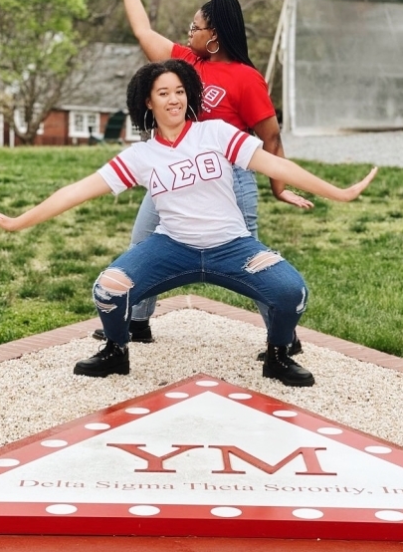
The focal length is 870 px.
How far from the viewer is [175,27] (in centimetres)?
3386

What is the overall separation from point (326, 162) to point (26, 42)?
62.6ft

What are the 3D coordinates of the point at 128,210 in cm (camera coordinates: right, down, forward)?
(-74, -66, 890)

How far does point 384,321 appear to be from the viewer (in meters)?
5.36

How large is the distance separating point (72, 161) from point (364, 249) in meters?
6.39

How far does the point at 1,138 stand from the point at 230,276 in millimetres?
35716

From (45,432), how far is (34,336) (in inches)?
64.0

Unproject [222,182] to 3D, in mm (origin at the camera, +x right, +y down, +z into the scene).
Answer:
(93, -414, 3891)

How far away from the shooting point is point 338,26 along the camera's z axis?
52.4 ft

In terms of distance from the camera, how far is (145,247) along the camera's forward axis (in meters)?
4.03

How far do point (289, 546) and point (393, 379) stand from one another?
188 cm

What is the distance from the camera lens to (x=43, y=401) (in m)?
3.91

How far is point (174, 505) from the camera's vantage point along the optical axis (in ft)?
9.06

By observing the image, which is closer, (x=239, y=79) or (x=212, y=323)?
(x=239, y=79)

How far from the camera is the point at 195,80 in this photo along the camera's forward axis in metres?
3.85

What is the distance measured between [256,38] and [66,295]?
89.0ft

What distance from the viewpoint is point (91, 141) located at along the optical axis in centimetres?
3261

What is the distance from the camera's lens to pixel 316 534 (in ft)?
8.75

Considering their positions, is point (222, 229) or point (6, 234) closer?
point (222, 229)

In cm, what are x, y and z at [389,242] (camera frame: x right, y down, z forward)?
(165, -29, 766)

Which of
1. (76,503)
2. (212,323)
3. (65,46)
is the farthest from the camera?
(65,46)

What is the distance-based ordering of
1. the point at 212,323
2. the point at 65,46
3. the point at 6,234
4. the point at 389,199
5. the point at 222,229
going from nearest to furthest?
the point at 222,229, the point at 212,323, the point at 6,234, the point at 389,199, the point at 65,46

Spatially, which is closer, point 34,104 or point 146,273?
point 146,273
